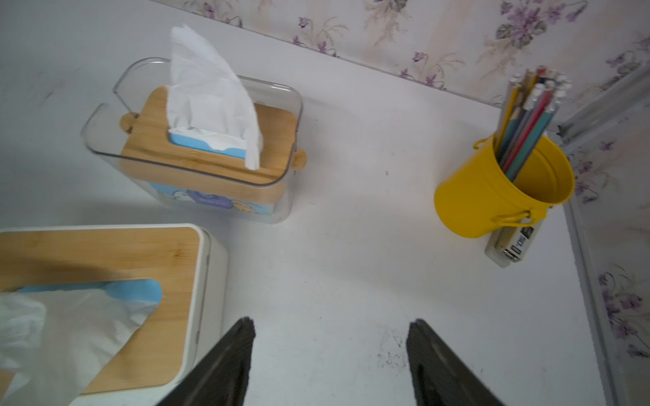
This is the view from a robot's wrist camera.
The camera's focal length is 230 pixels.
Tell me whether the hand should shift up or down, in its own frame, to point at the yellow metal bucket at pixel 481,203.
down
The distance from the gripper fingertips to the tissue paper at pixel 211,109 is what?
~24.4 centimeters
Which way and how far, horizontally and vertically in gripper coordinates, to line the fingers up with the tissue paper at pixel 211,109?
left 12.7 centimeters and up 6.2 centimeters
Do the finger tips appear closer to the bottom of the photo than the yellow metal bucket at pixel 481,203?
yes
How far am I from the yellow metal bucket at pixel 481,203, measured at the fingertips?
~25.8 centimeters
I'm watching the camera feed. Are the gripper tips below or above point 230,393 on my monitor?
above
